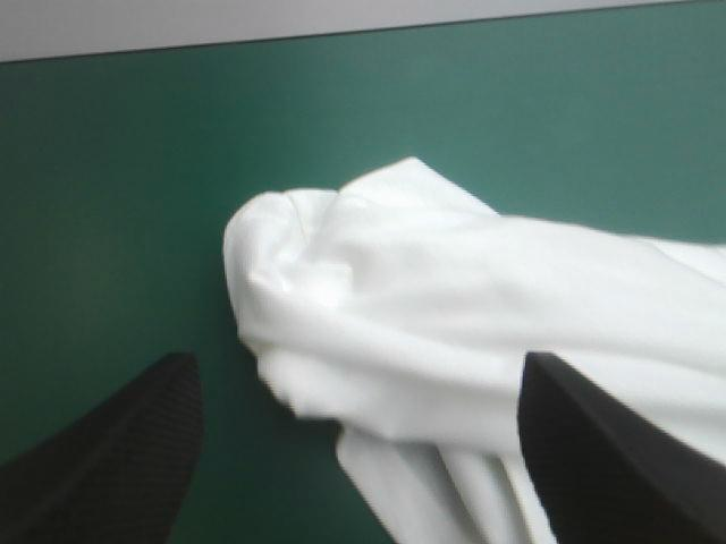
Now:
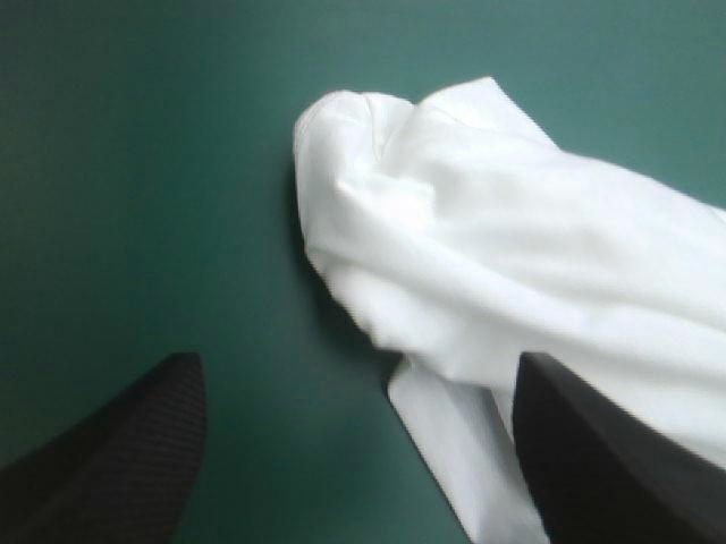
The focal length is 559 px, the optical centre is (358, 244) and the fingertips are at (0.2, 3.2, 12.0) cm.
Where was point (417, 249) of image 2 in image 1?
[329, 325]
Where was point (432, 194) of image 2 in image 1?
[349, 272]
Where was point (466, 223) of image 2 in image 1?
[381, 294]
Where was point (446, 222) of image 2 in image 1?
[361, 296]
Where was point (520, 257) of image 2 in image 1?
[435, 318]
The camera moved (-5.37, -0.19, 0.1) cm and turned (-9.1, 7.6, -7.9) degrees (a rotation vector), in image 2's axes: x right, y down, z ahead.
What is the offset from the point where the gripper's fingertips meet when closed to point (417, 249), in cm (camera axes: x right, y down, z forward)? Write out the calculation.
In image 1: (329, 325)
Lens distortion: small
With the camera's turn undone = (329, 325) rotated by (9.1, -7.6, 7.9) degrees = (250, 226)
Shift in x = 250 - 417 = -167 px
Pixels from centre = 250 - 358 = -108 px
Depth = (focal length * move right - pixels from centre * move ahead) / shift = (559 * (-5.37) - (-108) * 0.1) / (-167) = (-3001.83 - (-10.8)) / (-167) = -2991.03 / (-167) = 17.9 cm
Right of the camera = (x - centre x) * depth / focal length = (417 - 358) * 17.9 / 559 = 1.9 cm
Down from the camera = (y - centre y) * depth / focal length = (249 - 244) * 17.9 / 559 = 0.2 cm
Offset = (right, down, depth) - fingertips = (1.9, 0.2, 17.9) - (0.2, 3.2, 12.0) = (1.7, -3.0, 5.9) cm
If I closed now, would that point be between the fingertips? no
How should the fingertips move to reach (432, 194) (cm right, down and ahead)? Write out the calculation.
In image 1: (349, 272)
Lens distortion: small
With the camera's turn undone = (349, 272) rotated by (9.1, -7.6, 7.9) degrees = (276, 176)
Shift in x = 276 - 432 = -156 px
Pixels from centre = 276 - 358 = -82 px
Depth = (focal length * move right - pixels from centre * move ahead) / shift = (559 * (-5.37) - (-82) * 0.1) / (-156) = (-3001.83 - (-8.2)) / (-156) = -2993.63 / (-156) = 19.2 cm
Right of the camera = (x - centre x) * depth / focal length = (432 - 358) * 19.2 / 559 = 2.5 cm
Down from the camera = (y - centre y) * depth / focal length = (194 - 244) * 19.2 / 559 = -1.7 cm
Offset = (right, down, depth) - fingertips = (2.5, -1.7, 19.2) - (0.2, 3.2, 12.0) = (2.3, -4.9, 7.2) cm
If I closed now, would that point be between the fingertips? no
